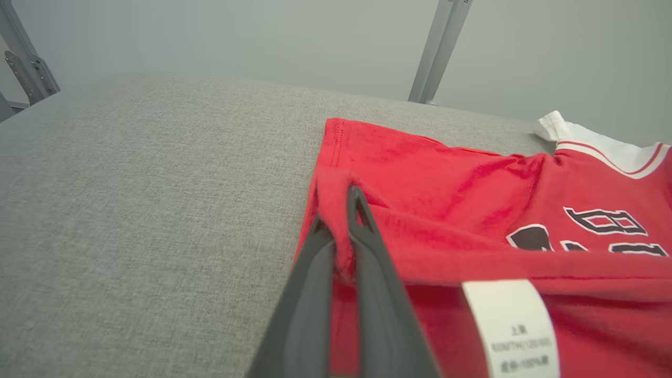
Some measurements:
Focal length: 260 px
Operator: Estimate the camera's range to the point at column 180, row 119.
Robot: 0.250 m
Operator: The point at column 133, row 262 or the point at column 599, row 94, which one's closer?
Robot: the point at column 133, row 262
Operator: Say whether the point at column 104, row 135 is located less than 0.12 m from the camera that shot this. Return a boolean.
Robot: false
